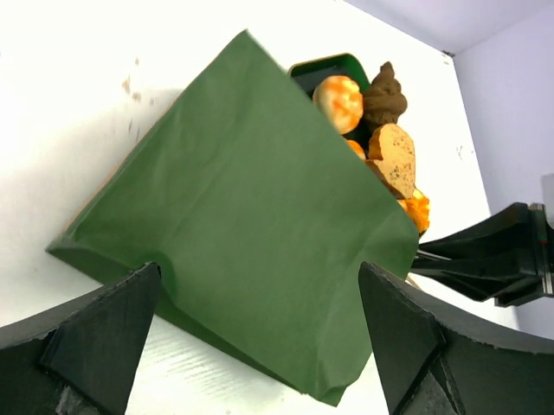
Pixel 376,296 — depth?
Approximately 124 mm.
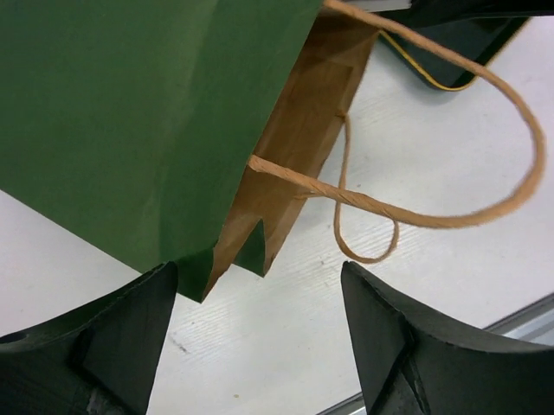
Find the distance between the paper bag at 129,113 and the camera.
Approximately 163 mm.
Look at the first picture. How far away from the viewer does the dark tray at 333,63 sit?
Approximately 514 mm.
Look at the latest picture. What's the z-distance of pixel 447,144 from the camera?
Approximately 345 mm.
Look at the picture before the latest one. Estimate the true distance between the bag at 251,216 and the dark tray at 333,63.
Approximately 367 mm.
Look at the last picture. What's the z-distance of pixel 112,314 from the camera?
Approximately 88 mm.
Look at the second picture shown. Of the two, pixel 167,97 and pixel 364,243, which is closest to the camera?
Pixel 167,97.
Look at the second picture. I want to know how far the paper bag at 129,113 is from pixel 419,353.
Approximately 158 mm.
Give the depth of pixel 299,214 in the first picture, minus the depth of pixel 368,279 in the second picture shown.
150 mm.
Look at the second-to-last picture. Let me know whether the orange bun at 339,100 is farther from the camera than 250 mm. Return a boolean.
True
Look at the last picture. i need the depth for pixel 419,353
Approximately 72 mm.
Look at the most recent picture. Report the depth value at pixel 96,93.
Approximately 166 mm.
